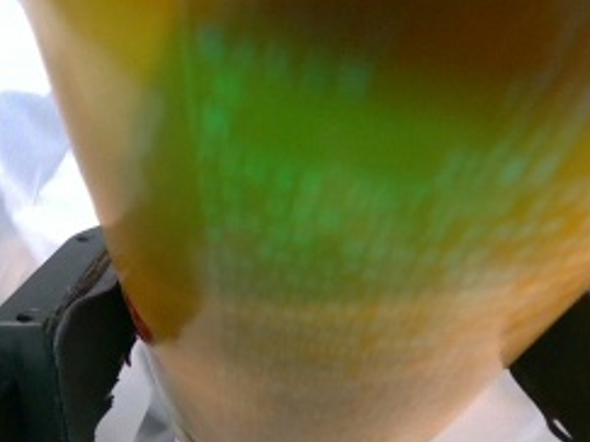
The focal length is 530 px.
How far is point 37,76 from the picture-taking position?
0.154 meters

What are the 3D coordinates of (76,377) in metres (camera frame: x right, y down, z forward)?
(-0.030, 0.022, 0.072)

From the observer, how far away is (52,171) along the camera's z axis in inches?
6.18

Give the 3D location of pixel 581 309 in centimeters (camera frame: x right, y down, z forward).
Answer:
(4.2, 1.3, 7.9)

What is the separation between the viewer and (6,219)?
0.155 meters

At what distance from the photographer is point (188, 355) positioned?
7.1cm

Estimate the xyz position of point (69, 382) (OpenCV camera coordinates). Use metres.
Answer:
(-0.031, 0.022, 0.070)

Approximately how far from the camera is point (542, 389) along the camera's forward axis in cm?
8.8

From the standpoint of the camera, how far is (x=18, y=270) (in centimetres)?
16.1

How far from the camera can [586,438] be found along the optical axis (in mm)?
78

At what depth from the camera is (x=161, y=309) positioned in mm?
66

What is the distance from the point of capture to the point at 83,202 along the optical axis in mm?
161

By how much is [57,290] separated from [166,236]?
0.030 m
